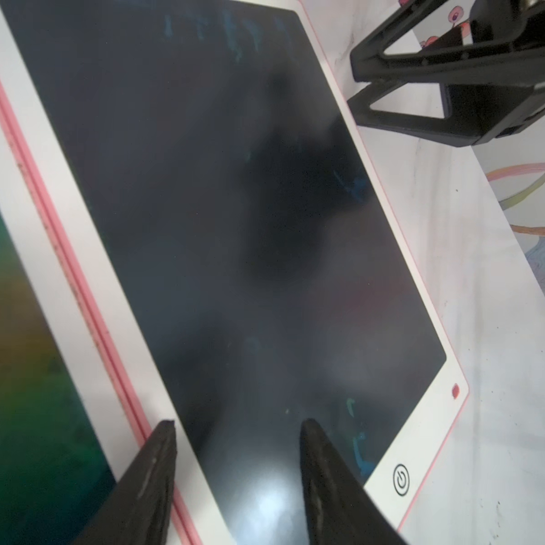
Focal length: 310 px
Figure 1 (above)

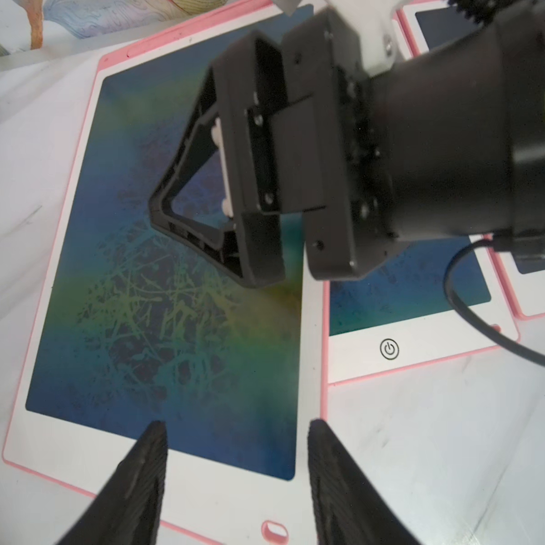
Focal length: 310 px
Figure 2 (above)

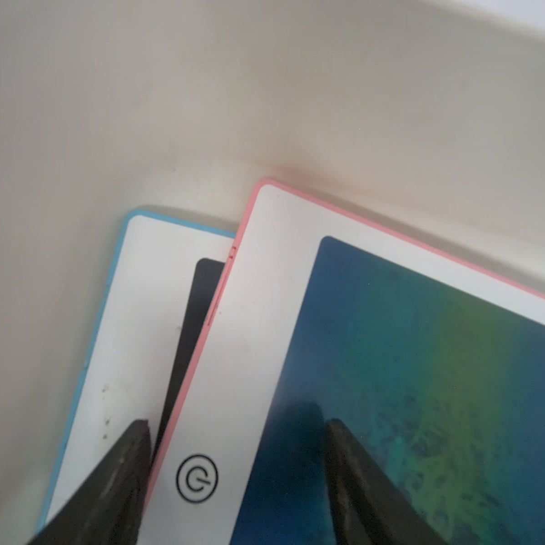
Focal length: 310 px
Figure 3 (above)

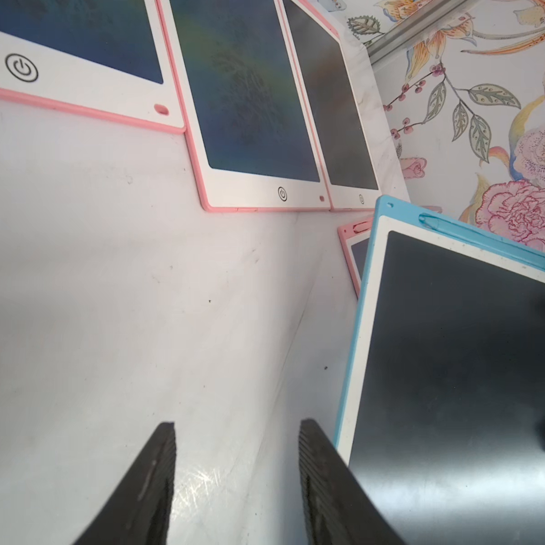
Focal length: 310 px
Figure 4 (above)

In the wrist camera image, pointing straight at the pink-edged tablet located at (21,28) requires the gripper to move up.
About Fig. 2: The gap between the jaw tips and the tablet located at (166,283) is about 9 cm.
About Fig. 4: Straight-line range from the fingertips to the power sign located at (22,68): 18 cm.
